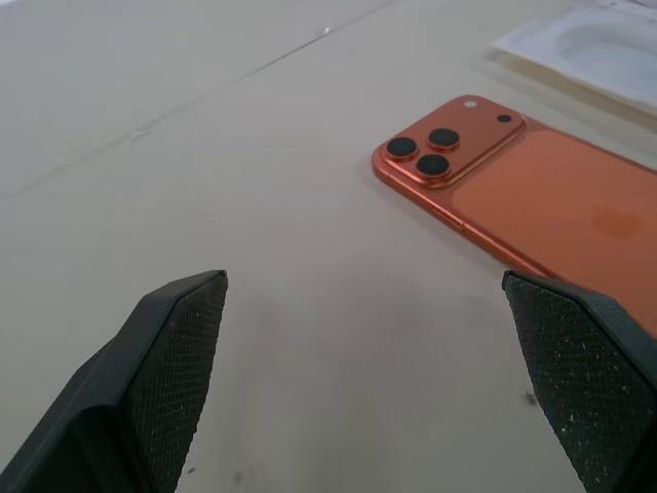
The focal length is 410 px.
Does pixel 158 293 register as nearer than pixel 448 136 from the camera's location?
Yes

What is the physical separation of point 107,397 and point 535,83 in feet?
0.820

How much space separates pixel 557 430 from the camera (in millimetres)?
79

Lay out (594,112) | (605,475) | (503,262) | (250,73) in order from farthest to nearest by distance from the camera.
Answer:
(250,73)
(594,112)
(503,262)
(605,475)

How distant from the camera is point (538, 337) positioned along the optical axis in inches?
3.39

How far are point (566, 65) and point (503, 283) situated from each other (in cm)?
19.0

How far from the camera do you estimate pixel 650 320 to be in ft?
0.396

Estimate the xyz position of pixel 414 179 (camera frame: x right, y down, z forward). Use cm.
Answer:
(3.8, -3.0, 17.8)

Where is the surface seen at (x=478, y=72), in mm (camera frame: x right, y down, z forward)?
(89, -104, 238)

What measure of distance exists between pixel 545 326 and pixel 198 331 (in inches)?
2.80

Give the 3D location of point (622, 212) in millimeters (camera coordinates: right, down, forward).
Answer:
(112, -14, 152)

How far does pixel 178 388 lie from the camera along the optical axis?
0.230 ft

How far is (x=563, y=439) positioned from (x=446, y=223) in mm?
103

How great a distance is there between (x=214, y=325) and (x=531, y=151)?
15.8 centimetres

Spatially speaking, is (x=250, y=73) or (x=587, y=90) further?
(x=250, y=73)

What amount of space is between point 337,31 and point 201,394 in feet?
0.955

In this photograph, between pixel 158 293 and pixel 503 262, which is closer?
pixel 158 293

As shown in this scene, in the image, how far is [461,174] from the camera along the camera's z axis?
176mm

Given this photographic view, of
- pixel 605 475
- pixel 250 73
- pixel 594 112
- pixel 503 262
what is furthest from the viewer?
pixel 250 73

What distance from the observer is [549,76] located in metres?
0.227

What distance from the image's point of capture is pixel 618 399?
0.202ft

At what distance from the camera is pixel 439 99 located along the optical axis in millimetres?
227

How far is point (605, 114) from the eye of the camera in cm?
20.0
